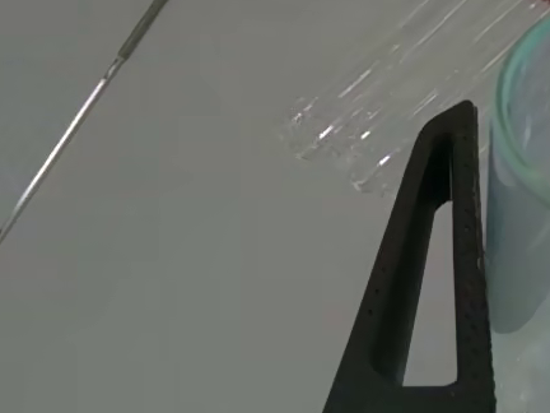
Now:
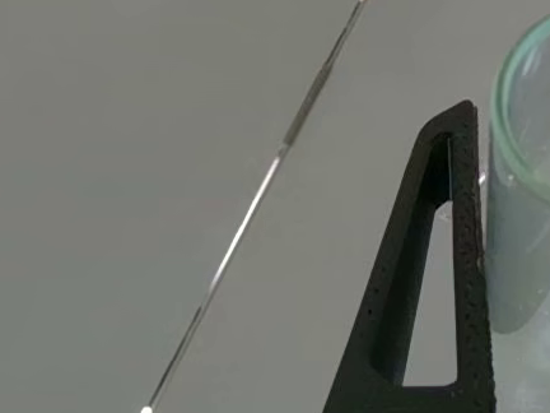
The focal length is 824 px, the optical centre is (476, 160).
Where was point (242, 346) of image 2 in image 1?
[47, 276]
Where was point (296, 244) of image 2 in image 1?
[119, 170]
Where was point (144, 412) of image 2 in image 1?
out of view
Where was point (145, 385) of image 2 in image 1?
out of view
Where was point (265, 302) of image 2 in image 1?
[78, 231]
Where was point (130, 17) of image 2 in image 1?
out of view
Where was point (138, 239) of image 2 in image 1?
out of view
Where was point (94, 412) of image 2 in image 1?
out of view
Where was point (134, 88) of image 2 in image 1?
out of view
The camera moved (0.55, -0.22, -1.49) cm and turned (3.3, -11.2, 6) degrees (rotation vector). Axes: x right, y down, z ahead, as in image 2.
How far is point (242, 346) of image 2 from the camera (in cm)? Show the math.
In image 1: (47, 276)
Lens distortion: small
With the camera's turn undone = (47, 276) rotated by (-3.3, 11.2, -6) degrees = (247, 348)
Shift in x = 247 - 242 = 5 px, too small to triangulate
Estimated depth ≈ 43.9 cm
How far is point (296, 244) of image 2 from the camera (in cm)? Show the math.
In image 1: (119, 170)
Lens distortion: small
With the camera's turn undone = (119, 170) rotated by (-3.3, 11.2, -6) degrees = (302, 243)
Shift in x = 302 - 296 = 6 px, too small to triangulate
Estimated depth ≈ 43.7 cm
